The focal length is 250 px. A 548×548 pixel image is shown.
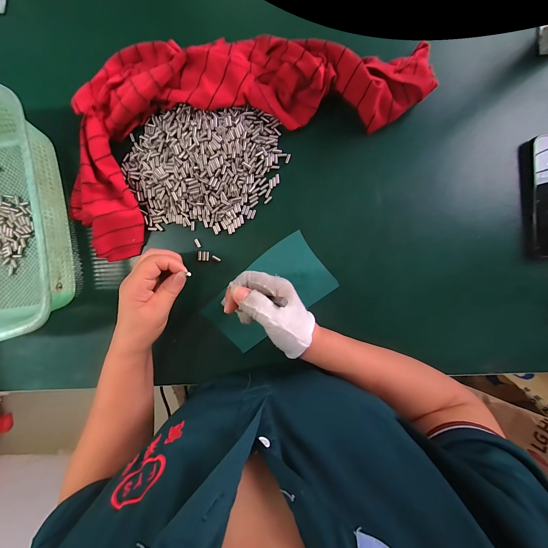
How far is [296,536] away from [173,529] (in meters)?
0.074

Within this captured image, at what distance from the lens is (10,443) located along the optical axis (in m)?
1.166

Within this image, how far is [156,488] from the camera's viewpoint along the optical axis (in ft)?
0.630

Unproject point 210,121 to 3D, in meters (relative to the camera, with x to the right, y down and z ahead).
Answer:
(-0.085, -0.204, 0.338)

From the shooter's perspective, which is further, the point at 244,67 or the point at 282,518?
the point at 244,67

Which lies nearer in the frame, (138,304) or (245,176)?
(138,304)

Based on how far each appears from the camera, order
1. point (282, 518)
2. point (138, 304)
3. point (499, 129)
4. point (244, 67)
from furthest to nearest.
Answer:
point (499, 129) > point (244, 67) > point (138, 304) > point (282, 518)

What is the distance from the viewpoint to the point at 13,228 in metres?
0.371

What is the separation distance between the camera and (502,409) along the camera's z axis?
749 millimetres

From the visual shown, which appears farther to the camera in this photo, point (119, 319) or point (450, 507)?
point (119, 319)

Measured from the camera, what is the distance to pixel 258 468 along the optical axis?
7.66 inches

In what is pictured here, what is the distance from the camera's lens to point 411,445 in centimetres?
21.8

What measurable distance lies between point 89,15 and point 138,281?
571 mm

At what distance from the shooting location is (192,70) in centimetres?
32.3

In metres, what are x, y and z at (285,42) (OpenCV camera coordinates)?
(0.014, -0.283, 0.308)

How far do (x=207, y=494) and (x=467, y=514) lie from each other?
0.172 meters

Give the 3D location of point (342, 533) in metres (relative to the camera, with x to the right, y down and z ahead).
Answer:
(0.039, 0.146, 0.142)

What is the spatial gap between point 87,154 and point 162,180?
3.92 inches

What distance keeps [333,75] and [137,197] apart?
305mm

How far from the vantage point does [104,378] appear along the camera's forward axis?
302 mm

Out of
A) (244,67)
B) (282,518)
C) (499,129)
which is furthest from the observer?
(499,129)

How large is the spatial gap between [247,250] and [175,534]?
0.288 meters

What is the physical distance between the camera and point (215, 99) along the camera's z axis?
0.326m
